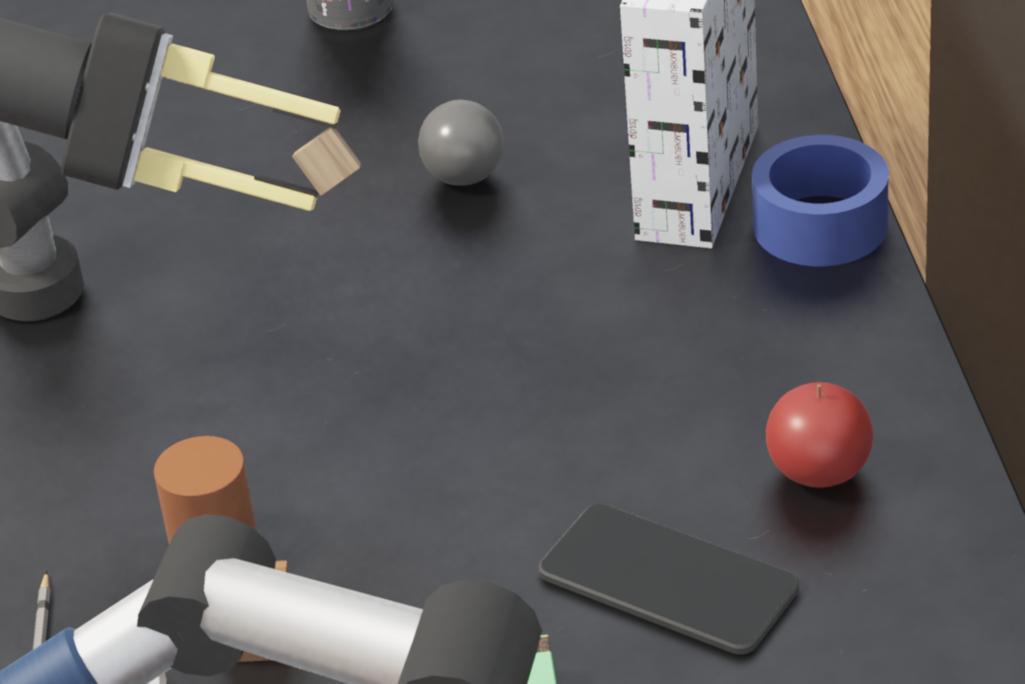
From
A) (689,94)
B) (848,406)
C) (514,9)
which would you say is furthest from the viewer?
(514,9)

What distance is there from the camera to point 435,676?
4.127 ft

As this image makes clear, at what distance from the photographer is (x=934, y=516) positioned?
1.831 m

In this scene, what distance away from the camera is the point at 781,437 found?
1831mm

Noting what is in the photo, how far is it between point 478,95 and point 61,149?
13.51 inches

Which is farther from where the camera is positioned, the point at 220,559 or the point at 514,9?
the point at 514,9

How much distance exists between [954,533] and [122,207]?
73.8cm

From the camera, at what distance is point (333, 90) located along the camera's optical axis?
2287 mm

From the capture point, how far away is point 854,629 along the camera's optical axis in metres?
1.755

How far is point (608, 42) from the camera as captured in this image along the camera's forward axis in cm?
231.2

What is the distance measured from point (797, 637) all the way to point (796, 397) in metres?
0.172

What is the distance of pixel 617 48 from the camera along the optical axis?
7.556 feet

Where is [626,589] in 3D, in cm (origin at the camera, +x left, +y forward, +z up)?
(-7.4, 178.8, -16.0)

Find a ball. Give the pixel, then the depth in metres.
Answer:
(460, 142), 2.121 metres

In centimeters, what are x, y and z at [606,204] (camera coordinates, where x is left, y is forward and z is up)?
(-7.3, 213.3, 10.6)

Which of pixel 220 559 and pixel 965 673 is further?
pixel 965 673

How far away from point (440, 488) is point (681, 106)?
0.339 meters

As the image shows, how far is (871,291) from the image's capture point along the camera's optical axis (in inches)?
79.65

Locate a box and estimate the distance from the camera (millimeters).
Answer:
[688, 112], 2005 millimeters
